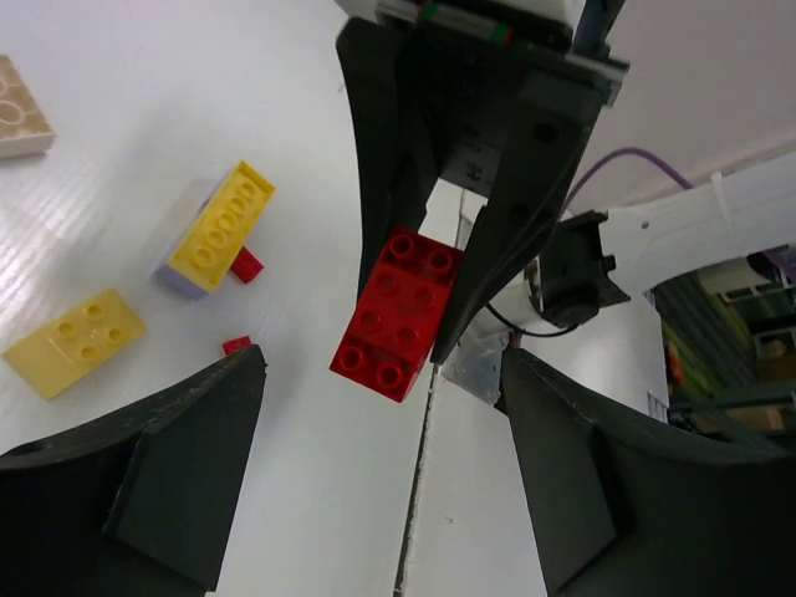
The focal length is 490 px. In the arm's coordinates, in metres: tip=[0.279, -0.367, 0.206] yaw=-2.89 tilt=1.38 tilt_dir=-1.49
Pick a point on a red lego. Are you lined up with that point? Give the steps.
Red lego: pixel (388, 341)
Where the gripper would land if lowered straight down: (163, 441)
Gap right in the picture ~ 0.022 m
Gap up in the picture ~ 0.019 m
Picture right, in the arm's axes = (cos(yaw), sin(yaw)) = (cos(-2.89), sin(-2.89)) = (-0.969, -0.249)
Picture up, in the arm's axes = (-sin(yaw), cos(yaw)) = (0.249, -0.969)
Move = gap right * picture right + gap up * picture up = 0.022 * (-0.969, -0.249) + 0.019 * (0.249, -0.969) = (-0.017, -0.024) m
Goal = tip + move = (0.279, -0.367) + (-0.017, -0.024) = (0.262, -0.391) m
Distance to move = sqrt((-0.017)**2 + (-0.024)**2) = 0.029 m
Lined up (within 0.02 m)? 0.029 >= 0.02, so no
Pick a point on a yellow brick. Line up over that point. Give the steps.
Yellow brick: pixel (78, 341)
Where the gripper would land if lowered straight down: (163, 441)
Gap right in the picture ~ -0.058 m
Gap up in the picture ~ 0.042 m
Picture right, in the arm's axes = (cos(yaw), sin(yaw)) = (cos(-2.89), sin(-2.89)) = (-0.969, -0.249)
Picture up, in the arm's axes = (-sin(yaw), cos(yaw)) = (0.249, -0.969)
Move = gap right * picture right + gap up * picture up = -0.058 * (-0.969, -0.249) + 0.042 * (0.249, -0.969) = (0.067, -0.026) m
Goal = tip + move = (0.279, -0.367) + (0.067, -0.026) = (0.346, -0.393) m
Distance to move = sqrt(0.067**2 + (-0.026)**2) = 0.072 m
Lined up before the move (within 0.02 m)? 0.072 >= 0.02, so no
